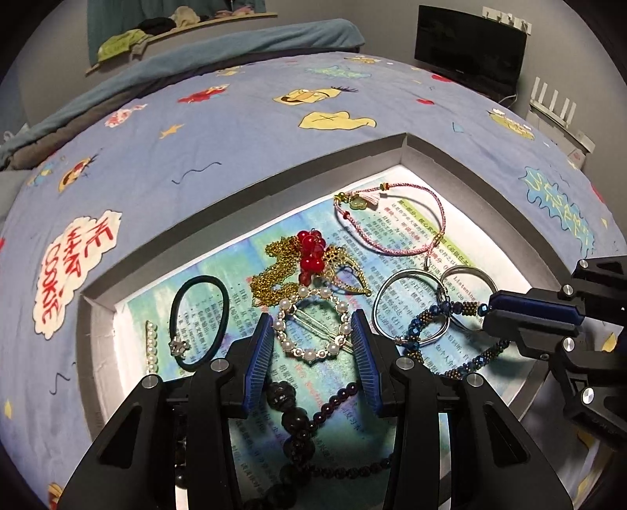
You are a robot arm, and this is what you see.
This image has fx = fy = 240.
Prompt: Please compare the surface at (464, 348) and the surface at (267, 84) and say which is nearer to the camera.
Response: The surface at (464, 348) is the nearer one.

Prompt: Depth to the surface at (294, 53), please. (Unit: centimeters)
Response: It's roughly 72.2 centimeters from the lens.

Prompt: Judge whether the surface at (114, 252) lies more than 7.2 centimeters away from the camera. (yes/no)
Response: yes

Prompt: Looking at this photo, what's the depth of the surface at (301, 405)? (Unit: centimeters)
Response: Around 10.4 centimeters.

